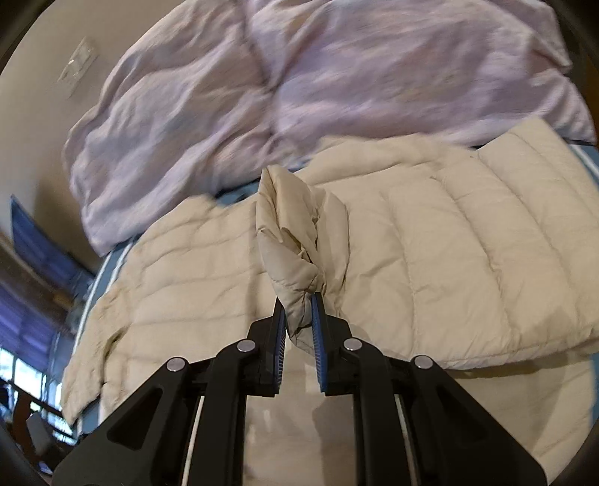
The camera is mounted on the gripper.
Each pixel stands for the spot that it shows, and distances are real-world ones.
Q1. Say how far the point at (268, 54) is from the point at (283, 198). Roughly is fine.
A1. Approx. 25 centimeters.

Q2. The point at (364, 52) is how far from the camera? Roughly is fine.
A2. Approx. 18 centimeters.

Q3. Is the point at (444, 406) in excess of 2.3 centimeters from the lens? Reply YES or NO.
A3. YES.

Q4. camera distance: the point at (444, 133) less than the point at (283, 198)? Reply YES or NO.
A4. NO.

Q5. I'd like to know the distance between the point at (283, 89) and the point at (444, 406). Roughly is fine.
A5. Approx. 35 centimeters.

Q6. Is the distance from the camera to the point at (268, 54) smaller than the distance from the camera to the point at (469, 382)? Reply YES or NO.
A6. NO.

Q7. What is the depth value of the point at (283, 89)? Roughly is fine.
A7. Approx. 27 centimeters.

